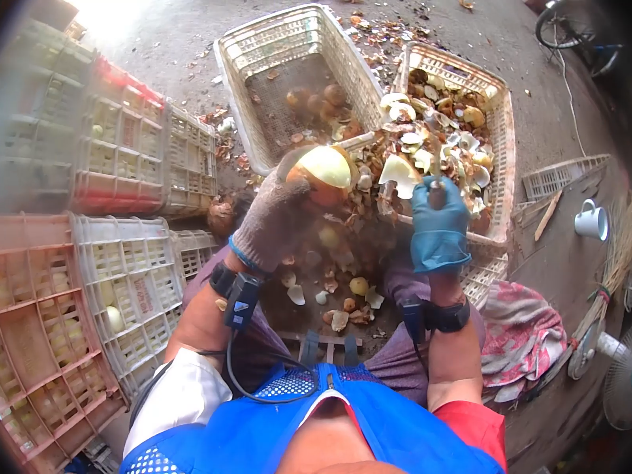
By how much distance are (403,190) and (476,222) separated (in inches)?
15.41

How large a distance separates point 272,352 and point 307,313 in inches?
16.01

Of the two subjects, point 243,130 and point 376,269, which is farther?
point 376,269

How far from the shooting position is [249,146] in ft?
1.675

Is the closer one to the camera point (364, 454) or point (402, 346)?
point (364, 454)

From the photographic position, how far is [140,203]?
426 millimetres

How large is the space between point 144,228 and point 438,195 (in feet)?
1.769

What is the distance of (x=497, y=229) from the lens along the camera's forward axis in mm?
510

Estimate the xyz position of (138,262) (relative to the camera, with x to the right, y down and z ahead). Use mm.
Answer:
(-360, 49, 393)

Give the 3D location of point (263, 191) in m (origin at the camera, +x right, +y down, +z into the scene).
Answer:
(-0.061, -0.053, 0.278)

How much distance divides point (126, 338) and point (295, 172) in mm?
403

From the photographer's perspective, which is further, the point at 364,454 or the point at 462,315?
the point at 462,315

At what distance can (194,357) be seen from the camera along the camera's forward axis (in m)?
0.235

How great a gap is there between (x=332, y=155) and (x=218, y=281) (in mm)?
204

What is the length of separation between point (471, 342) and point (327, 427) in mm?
216

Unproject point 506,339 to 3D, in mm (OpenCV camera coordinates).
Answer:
(433, 228, 387)

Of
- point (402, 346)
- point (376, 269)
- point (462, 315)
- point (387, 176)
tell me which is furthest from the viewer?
point (376, 269)

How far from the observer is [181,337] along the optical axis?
0.902 ft

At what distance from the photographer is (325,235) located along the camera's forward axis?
66.5 cm

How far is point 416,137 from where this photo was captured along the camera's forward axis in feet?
1.489

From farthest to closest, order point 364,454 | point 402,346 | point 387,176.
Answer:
point 402,346
point 387,176
point 364,454

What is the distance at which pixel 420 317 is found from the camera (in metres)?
0.292

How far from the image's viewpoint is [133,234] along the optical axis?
390mm
